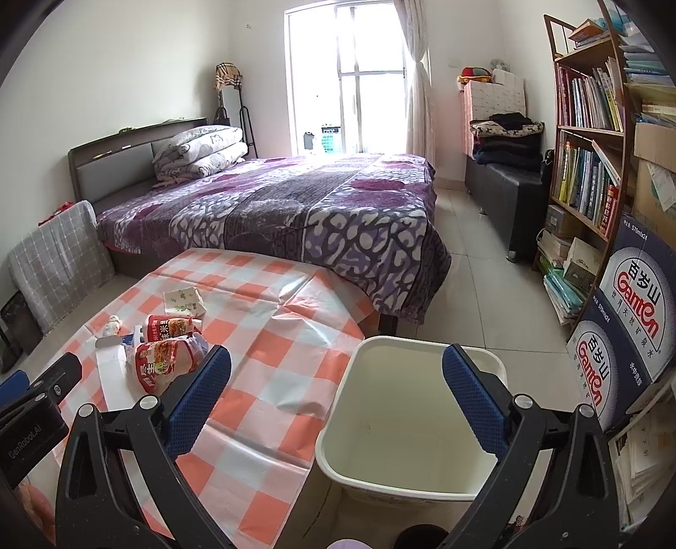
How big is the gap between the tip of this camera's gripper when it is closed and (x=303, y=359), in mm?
238

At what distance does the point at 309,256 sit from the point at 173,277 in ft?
1.140

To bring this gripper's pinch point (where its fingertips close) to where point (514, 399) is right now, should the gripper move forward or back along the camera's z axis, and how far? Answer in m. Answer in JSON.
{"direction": "back", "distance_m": 0.065}

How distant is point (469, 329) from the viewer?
0.725m

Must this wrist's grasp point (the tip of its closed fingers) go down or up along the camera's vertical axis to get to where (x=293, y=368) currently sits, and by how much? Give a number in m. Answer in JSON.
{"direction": "down", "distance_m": 0.089}

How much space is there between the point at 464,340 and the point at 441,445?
1.220 ft

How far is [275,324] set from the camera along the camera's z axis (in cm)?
40.5

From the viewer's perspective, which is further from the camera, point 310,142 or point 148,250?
point 310,142

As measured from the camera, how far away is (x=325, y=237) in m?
0.601

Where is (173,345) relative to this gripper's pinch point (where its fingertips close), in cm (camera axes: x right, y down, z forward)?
(-20.6, 5.0, 14.0)

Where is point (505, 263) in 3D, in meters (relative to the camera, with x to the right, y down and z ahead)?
(0.782, -0.057, 1.039)

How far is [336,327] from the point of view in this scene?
1.406 ft

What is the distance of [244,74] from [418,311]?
3.115m

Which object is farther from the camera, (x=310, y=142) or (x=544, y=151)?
(x=310, y=142)

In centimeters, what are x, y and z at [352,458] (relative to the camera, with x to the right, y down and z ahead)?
(2.8, 34.9, 40.9)

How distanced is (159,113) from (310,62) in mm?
1618

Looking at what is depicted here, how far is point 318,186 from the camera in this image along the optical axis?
84.0 cm

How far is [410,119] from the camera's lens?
1.994 meters

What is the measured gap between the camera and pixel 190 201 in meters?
0.889

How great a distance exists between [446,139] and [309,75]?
1589 mm

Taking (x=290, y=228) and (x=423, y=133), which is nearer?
(x=290, y=228)

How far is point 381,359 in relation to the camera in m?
0.383

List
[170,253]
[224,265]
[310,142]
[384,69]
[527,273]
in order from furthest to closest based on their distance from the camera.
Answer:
[310,142], [384,69], [527,273], [170,253], [224,265]

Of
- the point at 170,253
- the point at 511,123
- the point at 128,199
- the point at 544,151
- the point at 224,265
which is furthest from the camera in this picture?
the point at 128,199

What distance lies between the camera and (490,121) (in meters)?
1.292

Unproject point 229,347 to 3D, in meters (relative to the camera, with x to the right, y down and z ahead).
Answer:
(-0.170, 0.112, 0.372)

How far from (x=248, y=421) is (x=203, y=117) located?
280.4 centimetres
